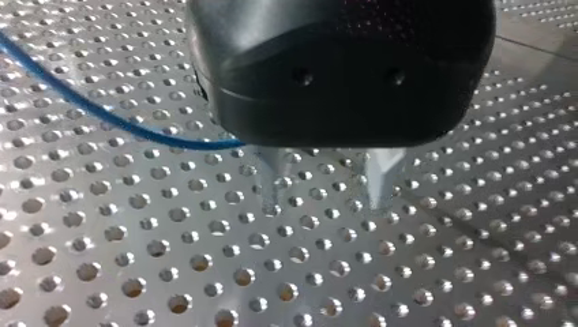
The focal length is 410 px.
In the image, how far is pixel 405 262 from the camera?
0.20 metres

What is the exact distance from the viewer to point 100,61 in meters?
0.26

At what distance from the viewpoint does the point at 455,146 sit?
0.27 m

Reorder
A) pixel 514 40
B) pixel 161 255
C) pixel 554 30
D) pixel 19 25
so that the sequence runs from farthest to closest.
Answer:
pixel 554 30 > pixel 514 40 > pixel 19 25 > pixel 161 255

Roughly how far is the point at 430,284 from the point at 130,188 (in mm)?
150

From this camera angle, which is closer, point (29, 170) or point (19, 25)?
point (29, 170)

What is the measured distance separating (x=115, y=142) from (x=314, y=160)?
4.27 inches

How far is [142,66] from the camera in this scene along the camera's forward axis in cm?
26.6

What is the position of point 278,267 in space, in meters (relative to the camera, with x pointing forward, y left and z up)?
(0.187, 0.006, -0.043)

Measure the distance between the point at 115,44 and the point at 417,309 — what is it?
0.24 meters

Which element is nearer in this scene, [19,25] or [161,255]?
[161,255]

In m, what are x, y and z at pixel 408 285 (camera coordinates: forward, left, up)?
(0.192, -0.054, -0.052)

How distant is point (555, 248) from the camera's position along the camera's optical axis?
0.23 m

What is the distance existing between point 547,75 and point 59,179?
14.88 inches

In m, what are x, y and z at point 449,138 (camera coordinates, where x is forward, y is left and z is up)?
(0.273, -0.103, 0.023)

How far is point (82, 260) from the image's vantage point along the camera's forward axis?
6.82 inches

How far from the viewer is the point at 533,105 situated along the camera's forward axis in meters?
0.32

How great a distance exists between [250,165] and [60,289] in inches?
4.12

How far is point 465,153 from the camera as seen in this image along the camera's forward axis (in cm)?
26.5

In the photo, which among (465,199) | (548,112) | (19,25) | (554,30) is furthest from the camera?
(554,30)

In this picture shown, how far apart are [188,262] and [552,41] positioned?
41.4 cm

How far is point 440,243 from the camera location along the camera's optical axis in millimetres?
213

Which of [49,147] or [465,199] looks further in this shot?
[465,199]
